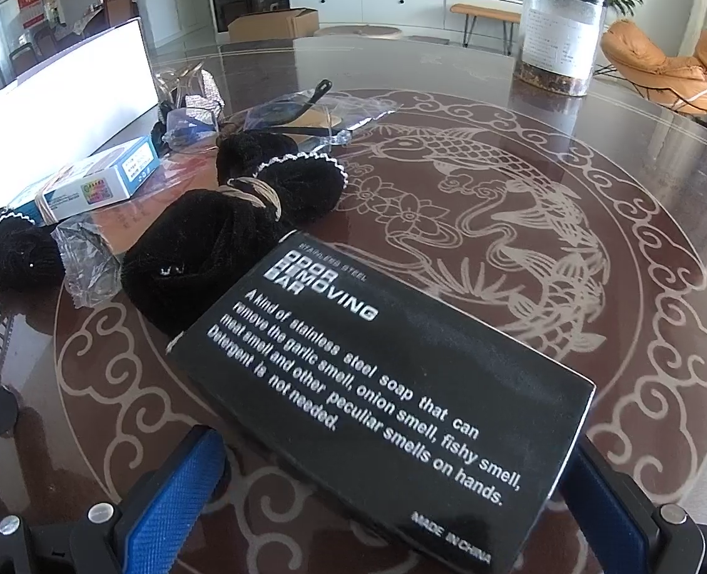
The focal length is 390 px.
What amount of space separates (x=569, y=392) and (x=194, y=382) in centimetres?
9.9

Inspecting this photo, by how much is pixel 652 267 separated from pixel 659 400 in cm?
8.0

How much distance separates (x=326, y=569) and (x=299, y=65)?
1.416 ft

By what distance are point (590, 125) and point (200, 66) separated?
31.8 cm

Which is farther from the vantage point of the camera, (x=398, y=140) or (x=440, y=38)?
(x=440, y=38)

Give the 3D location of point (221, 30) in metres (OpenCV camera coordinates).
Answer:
(-1.258, -2.378, 2.836)

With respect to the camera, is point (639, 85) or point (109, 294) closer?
point (109, 294)

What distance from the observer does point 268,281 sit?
11.3cm

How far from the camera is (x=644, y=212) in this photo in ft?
0.606

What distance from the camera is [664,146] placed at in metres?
0.253

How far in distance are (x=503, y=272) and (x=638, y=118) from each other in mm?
314

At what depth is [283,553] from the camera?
0.302 feet

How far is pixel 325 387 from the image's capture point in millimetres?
90

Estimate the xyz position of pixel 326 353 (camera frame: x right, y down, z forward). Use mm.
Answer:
(-7, 17, 96)

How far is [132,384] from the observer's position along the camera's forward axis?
13.2 cm

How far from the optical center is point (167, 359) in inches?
5.46

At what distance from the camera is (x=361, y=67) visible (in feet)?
1.141

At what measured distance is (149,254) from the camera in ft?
0.435

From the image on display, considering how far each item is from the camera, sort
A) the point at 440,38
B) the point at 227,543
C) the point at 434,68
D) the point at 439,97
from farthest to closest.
the point at 440,38
the point at 434,68
the point at 439,97
the point at 227,543

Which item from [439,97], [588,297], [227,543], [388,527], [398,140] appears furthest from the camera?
[439,97]

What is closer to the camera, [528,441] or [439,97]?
[528,441]

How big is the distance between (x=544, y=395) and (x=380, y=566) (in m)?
0.067

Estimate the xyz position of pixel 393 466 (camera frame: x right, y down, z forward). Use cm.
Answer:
(0.8, 3.9, 7.7)
